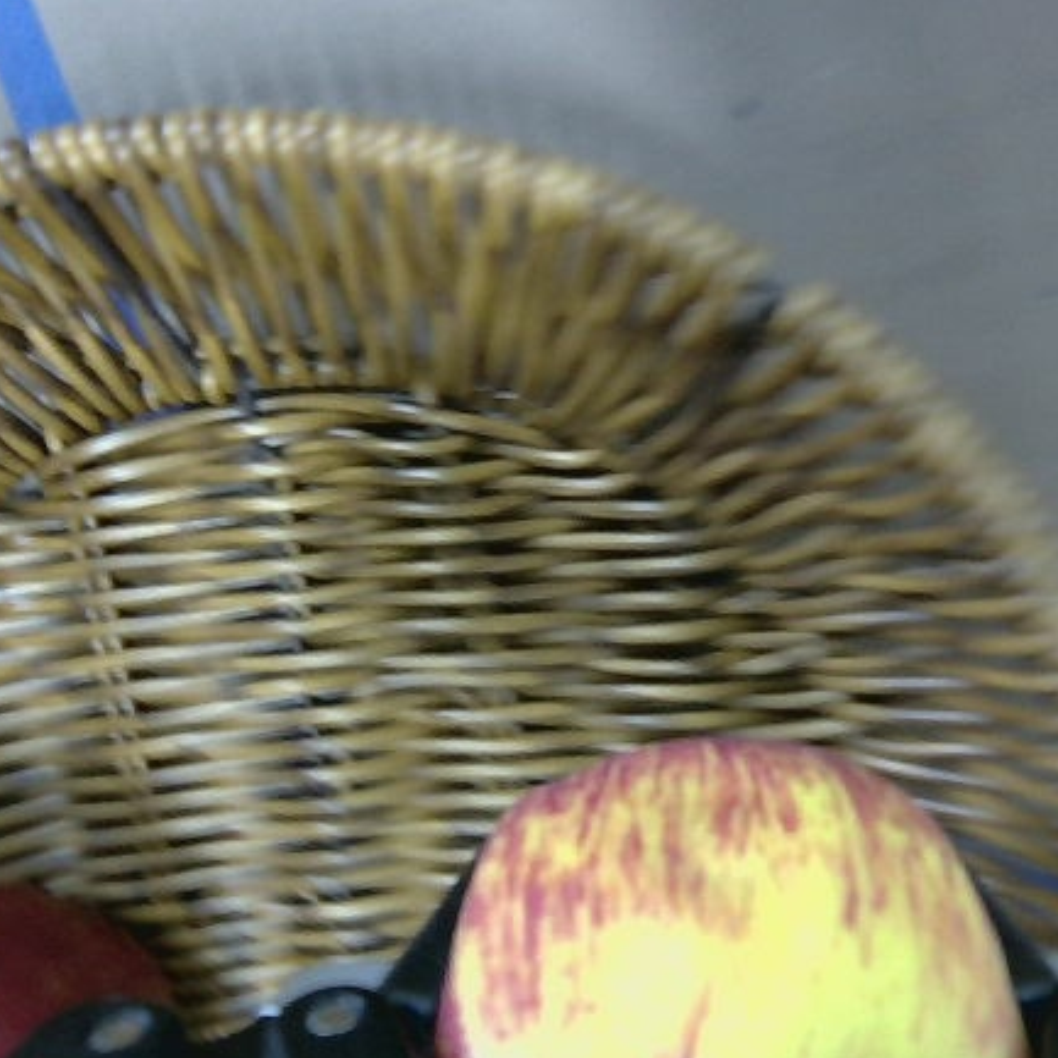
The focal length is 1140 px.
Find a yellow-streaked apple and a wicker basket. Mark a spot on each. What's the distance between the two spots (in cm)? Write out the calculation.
Yellow-streaked apple: at (707, 922), depth ≈ 11.0 cm
Wicker basket: at (301, 482), depth ≈ 19.3 cm
Difference in the image plane ≈ 7.7 cm
Depth difference = 19.3 − 11.0 = 8.3 cm
Distance = √(difference in the image plane² + depth difference²) = √(7.7² + 8.3²) = 11.3 cm
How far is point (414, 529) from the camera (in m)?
0.20
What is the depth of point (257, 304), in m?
0.18
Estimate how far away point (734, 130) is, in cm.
17.6
